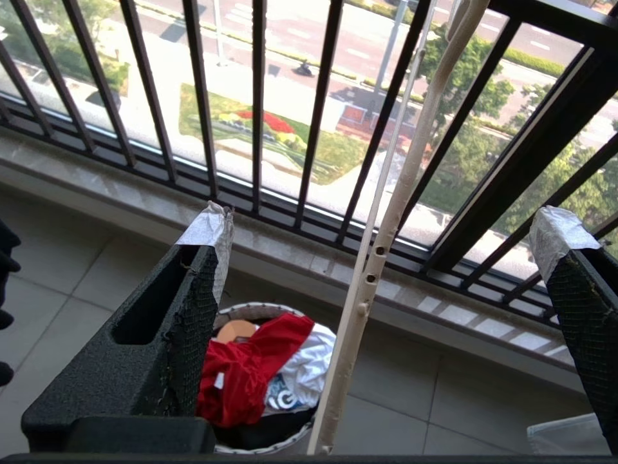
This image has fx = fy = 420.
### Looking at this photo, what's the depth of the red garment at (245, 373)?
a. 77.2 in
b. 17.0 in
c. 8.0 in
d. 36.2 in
d. 36.2 in

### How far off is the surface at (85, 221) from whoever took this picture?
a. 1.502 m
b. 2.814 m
a. 1.502 m

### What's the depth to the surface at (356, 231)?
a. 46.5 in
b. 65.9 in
a. 46.5 in

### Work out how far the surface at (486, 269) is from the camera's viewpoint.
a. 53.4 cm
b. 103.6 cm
b. 103.6 cm

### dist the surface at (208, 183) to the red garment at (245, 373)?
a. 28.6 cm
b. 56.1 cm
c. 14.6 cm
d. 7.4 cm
b. 56.1 cm

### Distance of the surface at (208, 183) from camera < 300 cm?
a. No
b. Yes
b. Yes

